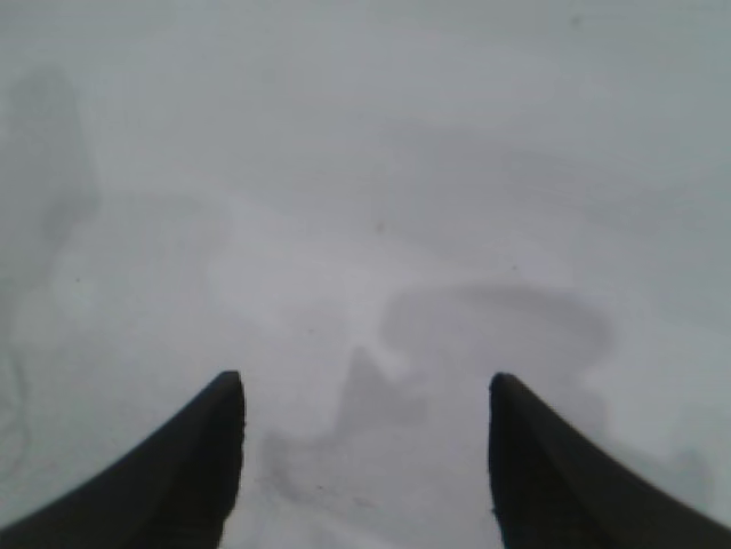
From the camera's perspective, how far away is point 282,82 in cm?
27.7

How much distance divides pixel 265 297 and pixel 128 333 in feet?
0.212

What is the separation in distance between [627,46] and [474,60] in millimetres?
63

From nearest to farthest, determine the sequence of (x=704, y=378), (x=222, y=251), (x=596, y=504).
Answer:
(x=596, y=504) → (x=704, y=378) → (x=222, y=251)

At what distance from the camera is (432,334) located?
0.233 m

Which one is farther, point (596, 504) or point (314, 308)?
point (314, 308)

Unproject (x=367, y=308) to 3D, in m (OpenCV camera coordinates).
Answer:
(-0.001, 0.019, 0.241)

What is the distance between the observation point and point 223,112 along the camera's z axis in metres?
0.279

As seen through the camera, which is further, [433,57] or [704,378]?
[433,57]

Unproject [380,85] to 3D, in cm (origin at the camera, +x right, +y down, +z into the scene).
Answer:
(0.5, -8.1, 26.6)

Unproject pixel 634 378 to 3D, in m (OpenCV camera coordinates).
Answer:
(0.097, 0.042, 0.216)

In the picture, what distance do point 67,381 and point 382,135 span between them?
17.6cm

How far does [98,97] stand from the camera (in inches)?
11.66

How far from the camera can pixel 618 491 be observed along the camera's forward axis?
0.259 feet

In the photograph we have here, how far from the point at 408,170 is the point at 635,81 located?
0.099m

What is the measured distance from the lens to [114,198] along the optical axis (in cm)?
27.9

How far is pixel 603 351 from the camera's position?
0.220 m

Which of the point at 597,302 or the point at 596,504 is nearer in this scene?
the point at 596,504

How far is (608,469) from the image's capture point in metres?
0.085

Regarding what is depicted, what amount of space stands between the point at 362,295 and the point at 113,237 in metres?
0.123

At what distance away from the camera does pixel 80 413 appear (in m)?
0.256

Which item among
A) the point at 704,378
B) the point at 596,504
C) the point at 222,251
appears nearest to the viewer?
the point at 596,504

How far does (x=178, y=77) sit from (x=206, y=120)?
0.099 ft
